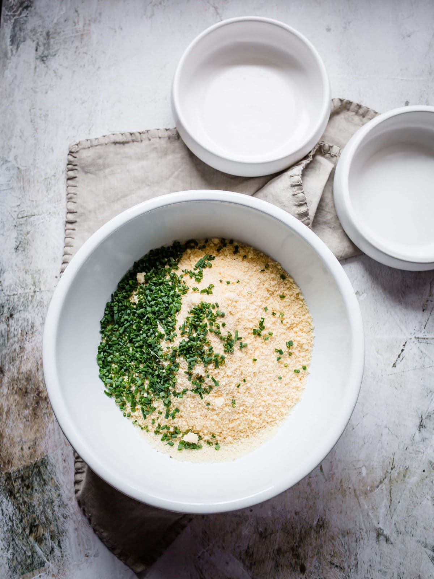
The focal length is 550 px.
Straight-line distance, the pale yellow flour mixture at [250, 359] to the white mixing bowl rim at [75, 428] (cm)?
Roughly 13.6 centimetres.
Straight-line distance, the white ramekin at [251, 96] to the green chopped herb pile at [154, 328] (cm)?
Roughly 22.9 centimetres.
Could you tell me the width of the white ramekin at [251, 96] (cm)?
14.0 centimetres, roughly.
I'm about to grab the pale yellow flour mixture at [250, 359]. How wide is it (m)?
Just about 0.143 metres.
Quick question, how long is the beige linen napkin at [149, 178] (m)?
It's about 0.433 metres long.
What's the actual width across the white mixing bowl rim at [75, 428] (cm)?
Somewhere near 22.6 centimetres.
